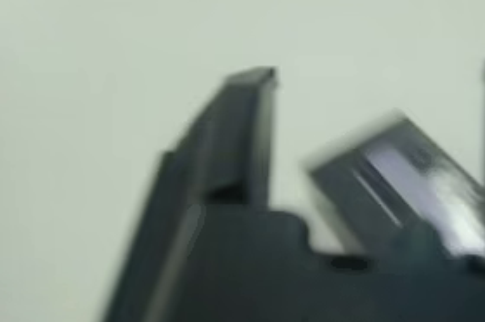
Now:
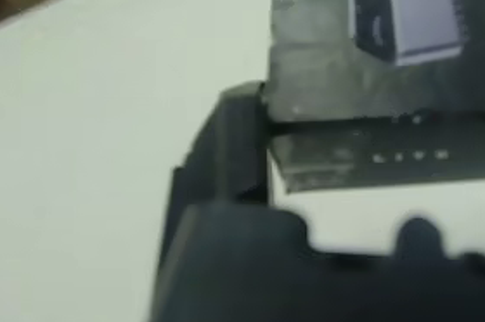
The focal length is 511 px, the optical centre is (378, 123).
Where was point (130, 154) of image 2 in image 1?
[153, 24]
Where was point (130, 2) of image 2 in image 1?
out of view
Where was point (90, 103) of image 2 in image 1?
out of view
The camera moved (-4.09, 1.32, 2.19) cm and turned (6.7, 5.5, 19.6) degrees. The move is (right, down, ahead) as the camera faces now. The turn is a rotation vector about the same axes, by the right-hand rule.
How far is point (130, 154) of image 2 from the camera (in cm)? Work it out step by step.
In image 1: (153, 24)
Lens distortion: small
Corrected for the turn = (153, 24) rotated by (-6.7, -5.5, -19.6) degrees = (83, 173)
Shift in x = 83 - 130 = -47 px
Pixels from centre = 83 - 378 = -295 px
Depth = (focal length · move right - pixels from centre · move ahead) / shift = (511 · (-4.09) - (-295) · 2.19) / (-47) = (-2089.99 - (-646.05)) / (-47) = -1443.94 / (-47) = 30.7 cm
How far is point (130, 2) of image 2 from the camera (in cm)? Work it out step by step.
In image 1: out of view, so can't triangulate
Estimated depth ≈ 48.5 cm
